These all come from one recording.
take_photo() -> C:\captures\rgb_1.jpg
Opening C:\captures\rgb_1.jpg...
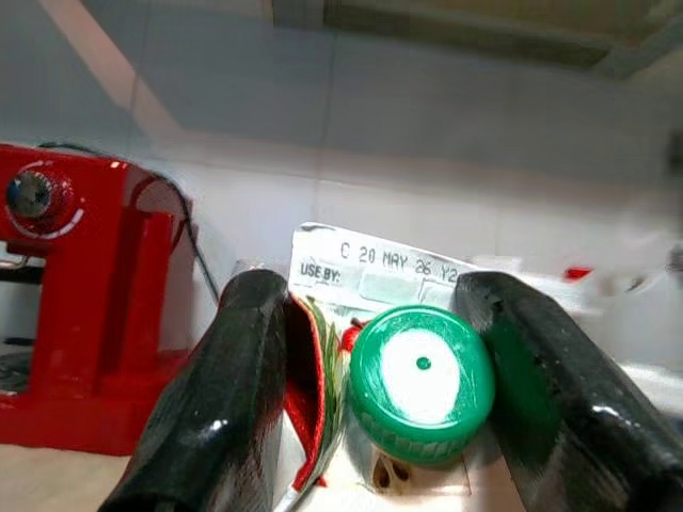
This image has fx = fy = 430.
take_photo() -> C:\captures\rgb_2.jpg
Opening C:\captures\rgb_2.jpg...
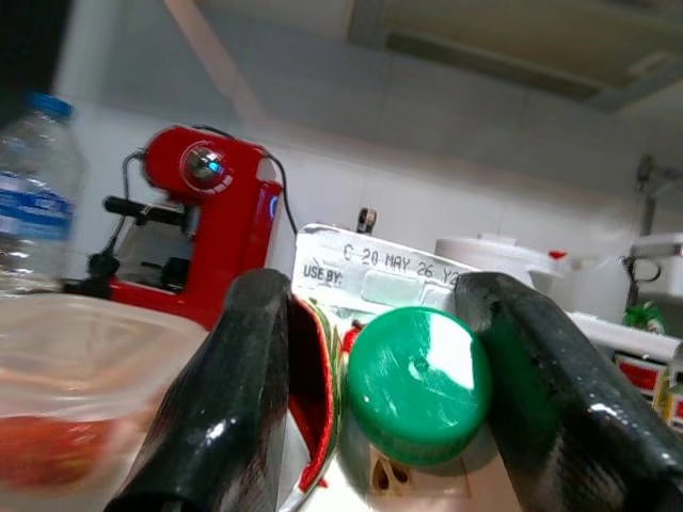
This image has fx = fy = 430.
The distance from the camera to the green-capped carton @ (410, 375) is 74 millimetres.
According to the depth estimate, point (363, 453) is 79 millimetres from the camera.
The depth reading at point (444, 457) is 73 millimetres.
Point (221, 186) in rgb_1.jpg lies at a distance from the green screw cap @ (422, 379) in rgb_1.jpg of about 599 millimetres.
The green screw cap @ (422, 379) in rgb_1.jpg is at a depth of 78 millimetres.
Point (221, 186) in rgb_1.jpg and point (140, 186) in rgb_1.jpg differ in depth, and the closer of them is point (140, 186) in rgb_1.jpg.
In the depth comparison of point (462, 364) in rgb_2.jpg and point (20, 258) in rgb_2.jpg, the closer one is point (462, 364) in rgb_2.jpg.
